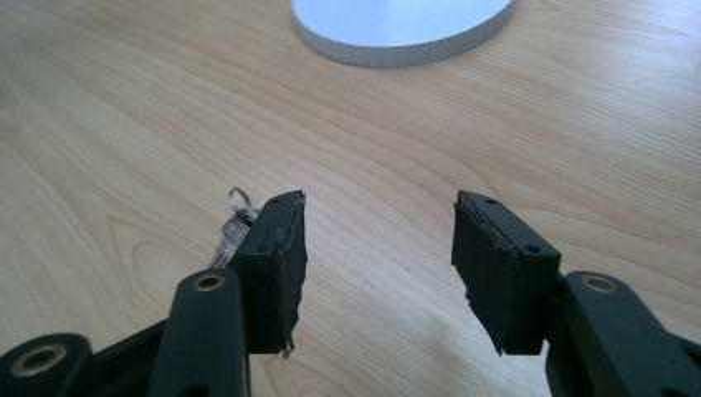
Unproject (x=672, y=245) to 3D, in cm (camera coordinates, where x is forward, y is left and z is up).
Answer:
(14.9, -13.4, -2.0)

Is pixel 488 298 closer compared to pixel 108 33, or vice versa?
pixel 488 298

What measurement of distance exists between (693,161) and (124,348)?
23.0 centimetres

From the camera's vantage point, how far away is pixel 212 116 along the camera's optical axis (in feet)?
0.781

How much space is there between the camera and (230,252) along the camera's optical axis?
0.179 meters

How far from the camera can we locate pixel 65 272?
190 mm

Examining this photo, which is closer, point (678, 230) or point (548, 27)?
point (678, 230)

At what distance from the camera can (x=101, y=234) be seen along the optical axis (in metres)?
0.200

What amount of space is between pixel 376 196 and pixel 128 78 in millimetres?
229

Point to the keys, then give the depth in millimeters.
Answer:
(233,224), 186 millimeters

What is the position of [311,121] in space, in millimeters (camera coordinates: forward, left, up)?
(221, 23, 47)

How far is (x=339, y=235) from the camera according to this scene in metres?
0.176

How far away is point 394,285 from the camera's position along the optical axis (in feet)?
0.519

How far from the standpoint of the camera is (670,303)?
0.451ft

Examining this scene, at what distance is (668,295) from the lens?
13.9 cm

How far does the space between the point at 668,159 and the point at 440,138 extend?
4.20 inches

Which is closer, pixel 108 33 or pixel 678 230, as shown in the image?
pixel 678 230

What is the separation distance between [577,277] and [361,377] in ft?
0.327
